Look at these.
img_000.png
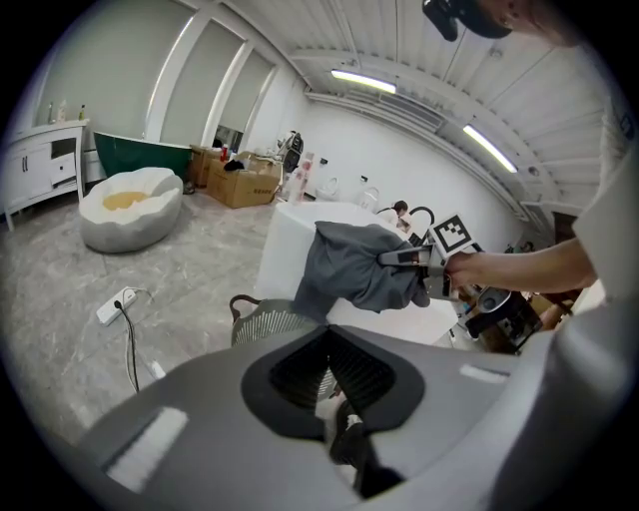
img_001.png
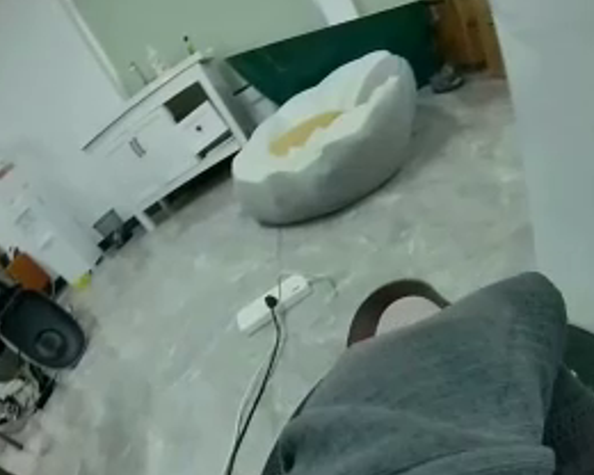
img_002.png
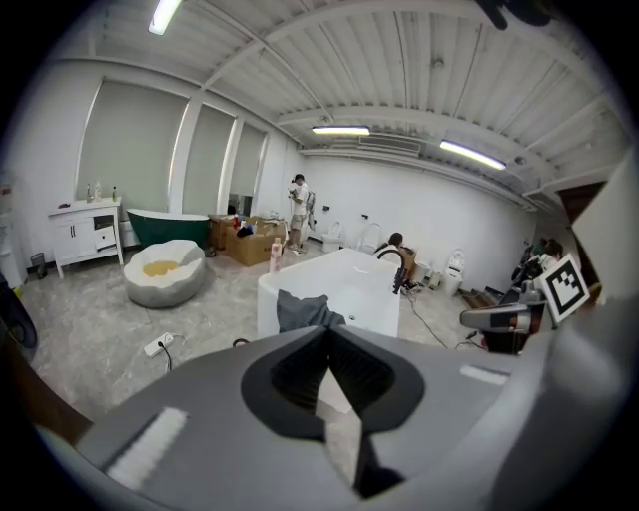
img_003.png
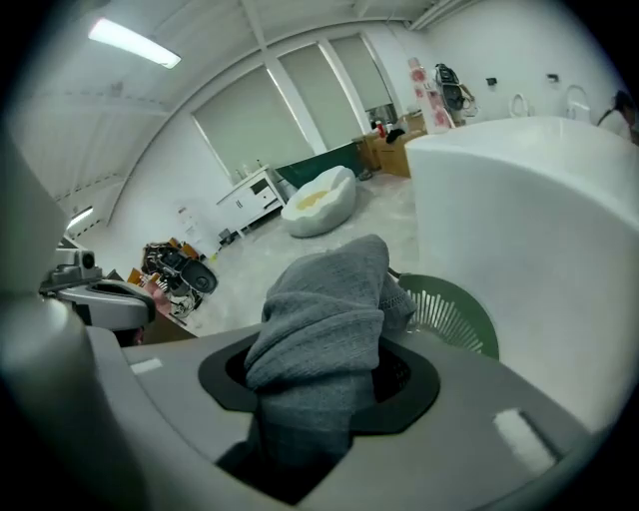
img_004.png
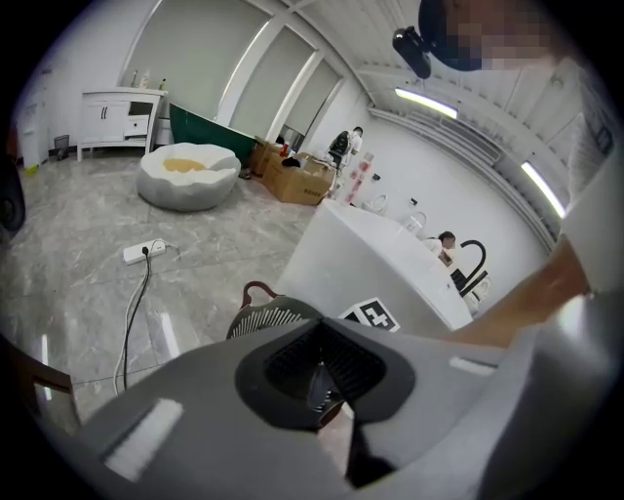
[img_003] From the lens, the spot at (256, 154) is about 2.28 meters away.
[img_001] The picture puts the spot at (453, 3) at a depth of 1.69 meters.
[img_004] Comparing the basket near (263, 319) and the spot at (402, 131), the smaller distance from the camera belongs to the basket near (263, 319).
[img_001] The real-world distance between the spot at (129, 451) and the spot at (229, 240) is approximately 0.92 meters.
